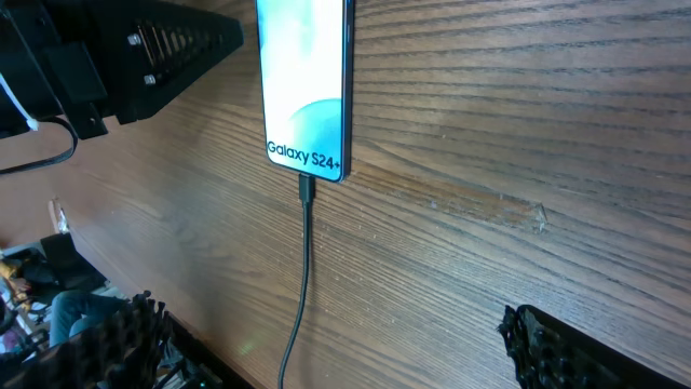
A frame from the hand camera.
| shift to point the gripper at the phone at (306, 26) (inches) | left 1 / up 3 |
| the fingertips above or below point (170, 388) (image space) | above |
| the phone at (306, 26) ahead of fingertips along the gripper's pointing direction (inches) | 7 |
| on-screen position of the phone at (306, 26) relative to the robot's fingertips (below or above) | above |
